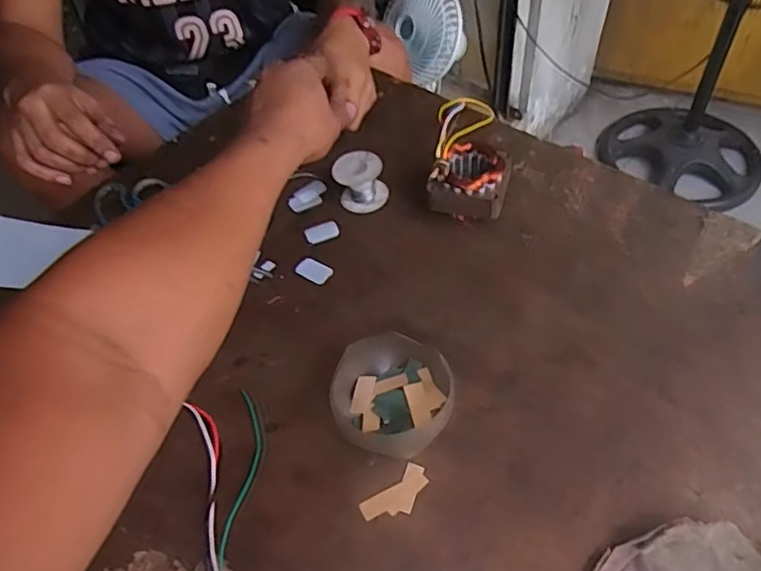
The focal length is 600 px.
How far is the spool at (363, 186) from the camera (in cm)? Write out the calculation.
Edges: (360, 149), (360, 214)
Real size ≈ 6.8 cm
Size in pixels = 214 - 149 = 65 px
Depth = focal length × real size / size in pixels = 600 × 6.8 / 65 = 62.8 cm
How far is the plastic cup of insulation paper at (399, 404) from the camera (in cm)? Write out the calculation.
Edges: (392, 331), (392, 458)
Real size ≈ 9.8 cm
Size in pixels = 458 - 331 = 127 px
Depth = focal length × real size / size in pixels = 600 × 9.8 / 127 = 46.3 cm
